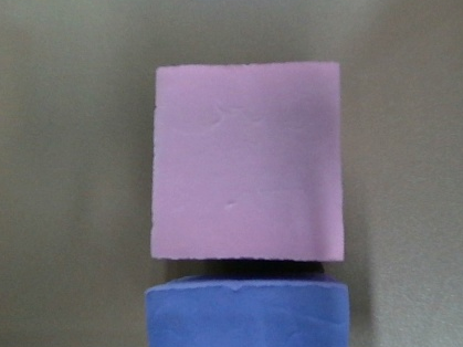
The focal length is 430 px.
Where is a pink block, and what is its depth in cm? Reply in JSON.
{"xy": [246, 166], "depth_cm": 12.6}
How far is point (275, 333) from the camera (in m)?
0.114
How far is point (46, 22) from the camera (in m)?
0.205
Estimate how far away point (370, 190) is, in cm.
18.4
